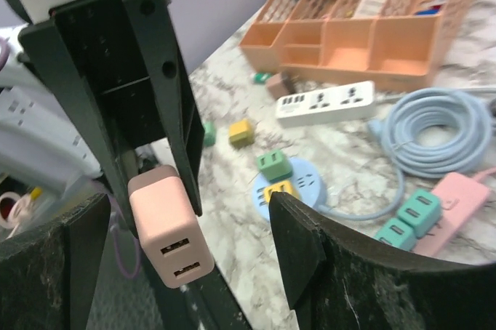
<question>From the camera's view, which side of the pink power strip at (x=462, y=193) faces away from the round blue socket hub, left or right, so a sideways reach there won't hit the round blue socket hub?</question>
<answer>right</answer>
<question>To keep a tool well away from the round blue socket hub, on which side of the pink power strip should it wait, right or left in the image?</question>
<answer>right</answer>
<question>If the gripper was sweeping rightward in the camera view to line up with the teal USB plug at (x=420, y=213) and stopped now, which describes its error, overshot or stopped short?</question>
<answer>stopped short</answer>
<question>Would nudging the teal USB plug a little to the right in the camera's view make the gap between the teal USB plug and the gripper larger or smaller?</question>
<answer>larger</answer>
